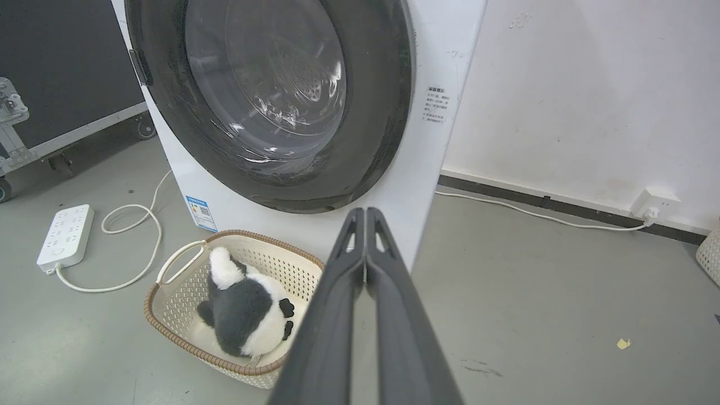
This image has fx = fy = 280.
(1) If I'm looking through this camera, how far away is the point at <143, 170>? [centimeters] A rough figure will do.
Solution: 103 centimeters
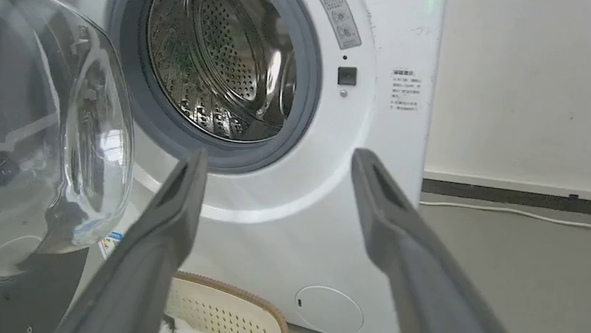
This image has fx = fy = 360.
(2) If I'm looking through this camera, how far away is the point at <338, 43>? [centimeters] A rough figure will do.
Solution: 41 centimeters
